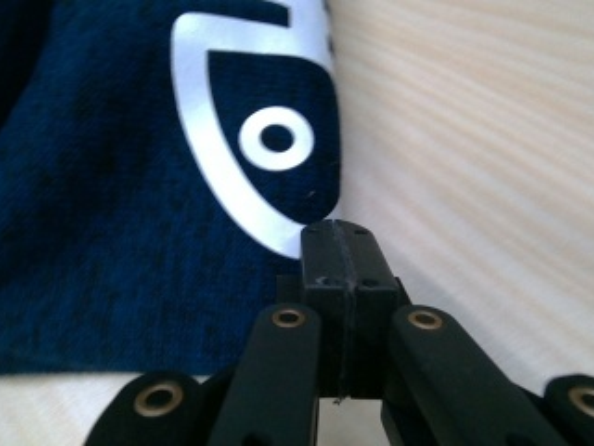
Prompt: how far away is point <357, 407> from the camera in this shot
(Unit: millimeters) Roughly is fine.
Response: 102 mm

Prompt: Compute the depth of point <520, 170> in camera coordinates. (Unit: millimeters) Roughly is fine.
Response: 139 mm

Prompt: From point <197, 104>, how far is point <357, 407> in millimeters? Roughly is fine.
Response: 113 mm

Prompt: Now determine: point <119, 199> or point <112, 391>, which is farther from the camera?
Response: point <119, 199>

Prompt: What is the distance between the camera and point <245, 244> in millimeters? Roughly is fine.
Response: 123 mm

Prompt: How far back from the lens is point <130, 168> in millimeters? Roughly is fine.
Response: 139 mm

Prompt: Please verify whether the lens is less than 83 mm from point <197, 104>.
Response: no

